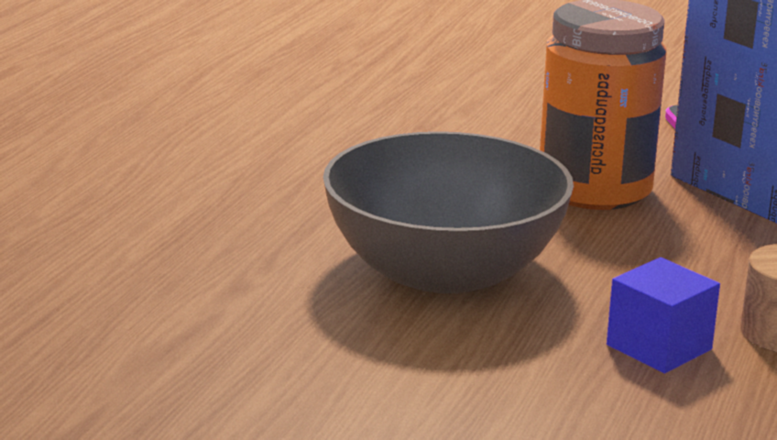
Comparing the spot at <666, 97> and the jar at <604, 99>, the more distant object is the spot at <666, 97>.
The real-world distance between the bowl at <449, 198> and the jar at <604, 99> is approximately 10.8 cm.
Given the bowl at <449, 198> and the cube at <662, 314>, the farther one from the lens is the bowl.
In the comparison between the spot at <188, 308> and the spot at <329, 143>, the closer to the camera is the spot at <188, 308>.
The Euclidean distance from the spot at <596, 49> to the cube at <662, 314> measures 20.5 cm.
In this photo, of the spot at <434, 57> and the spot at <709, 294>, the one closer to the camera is the spot at <709, 294>.
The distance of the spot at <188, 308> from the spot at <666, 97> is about 45.7 cm.
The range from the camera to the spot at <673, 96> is 113.2 cm.
